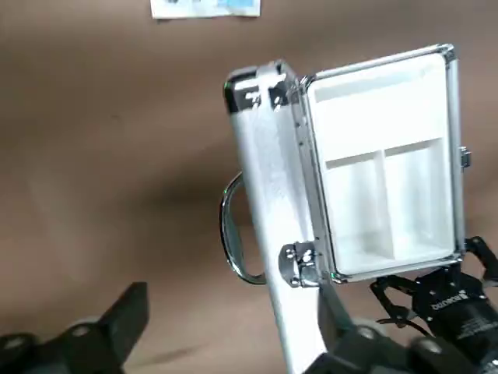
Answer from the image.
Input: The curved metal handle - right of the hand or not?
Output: no
